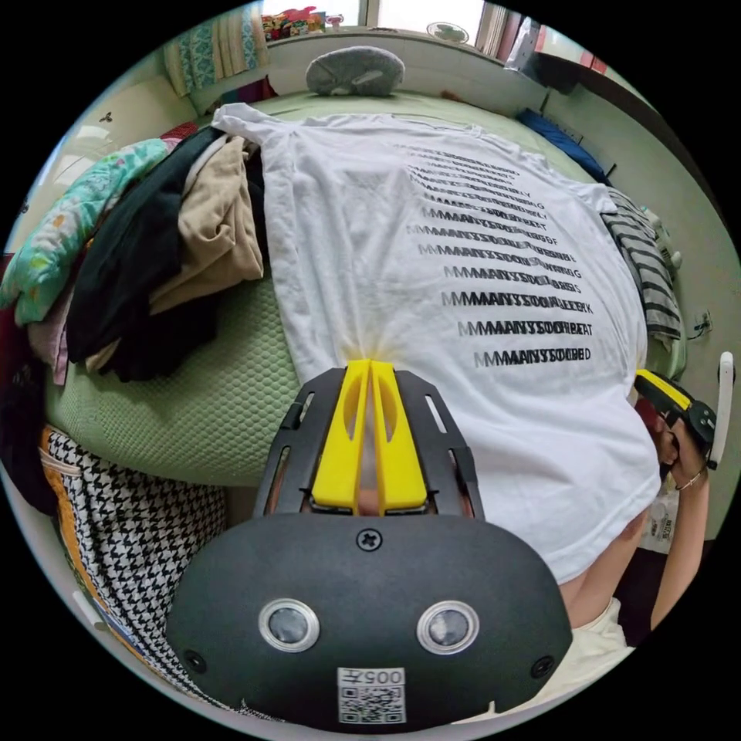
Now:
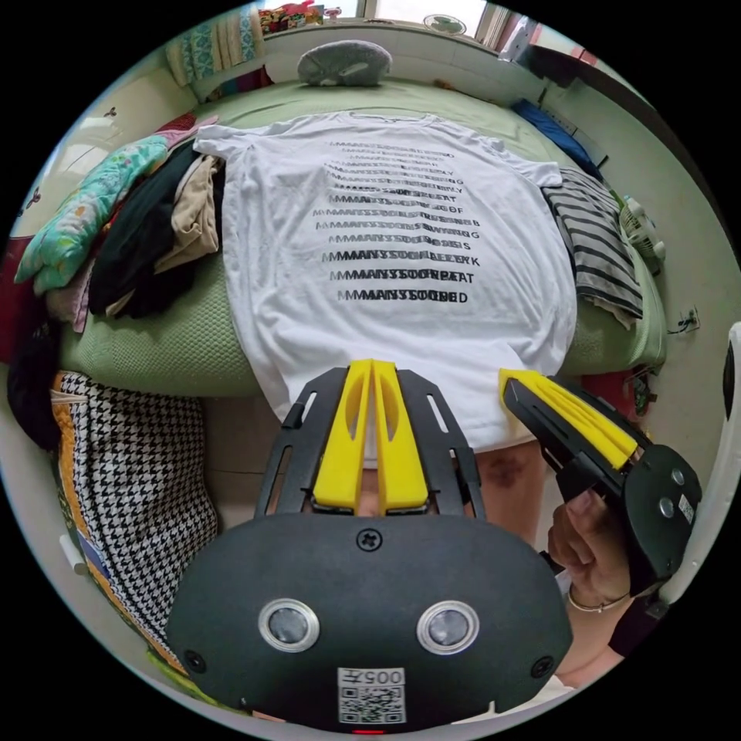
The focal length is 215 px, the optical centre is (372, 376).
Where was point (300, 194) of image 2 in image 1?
[383, 199]
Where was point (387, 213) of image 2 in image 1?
[496, 240]
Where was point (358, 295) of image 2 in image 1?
[500, 358]
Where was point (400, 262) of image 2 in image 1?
[535, 312]
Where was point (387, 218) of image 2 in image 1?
[499, 246]
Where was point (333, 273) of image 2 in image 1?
[461, 325]
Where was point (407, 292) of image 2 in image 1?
[547, 351]
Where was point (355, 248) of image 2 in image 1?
[483, 289]
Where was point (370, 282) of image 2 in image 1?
[510, 340]
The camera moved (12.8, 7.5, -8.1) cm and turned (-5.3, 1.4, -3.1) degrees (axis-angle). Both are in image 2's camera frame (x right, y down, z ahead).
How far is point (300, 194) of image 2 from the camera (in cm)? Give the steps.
In image 1: (383, 199)
Lens distortion: too large to triangulate
Estimated depth ≈ 25.0 cm
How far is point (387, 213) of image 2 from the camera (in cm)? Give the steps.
In image 1: (496, 240)
Lens distortion: too large to triangulate
Estimated depth ≈ 26.7 cm
